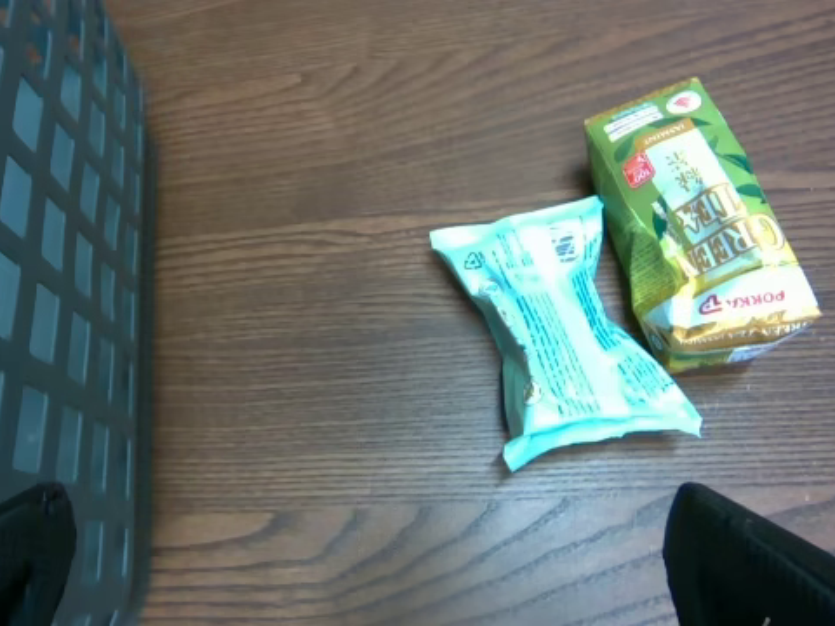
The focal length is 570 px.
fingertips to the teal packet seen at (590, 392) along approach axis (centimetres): 12.8
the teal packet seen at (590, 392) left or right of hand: right
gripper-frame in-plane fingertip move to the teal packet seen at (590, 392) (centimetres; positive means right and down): [9.8, 6.2]
